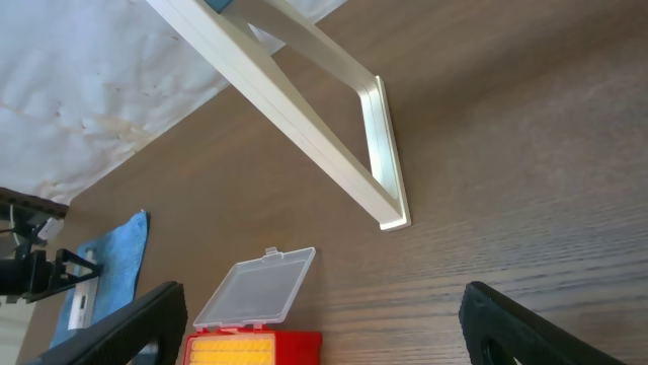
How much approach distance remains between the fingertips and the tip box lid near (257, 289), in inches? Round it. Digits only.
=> 7
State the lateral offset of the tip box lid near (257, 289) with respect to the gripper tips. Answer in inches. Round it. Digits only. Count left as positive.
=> 3
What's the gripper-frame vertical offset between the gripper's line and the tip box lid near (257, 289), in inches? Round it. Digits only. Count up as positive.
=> -7
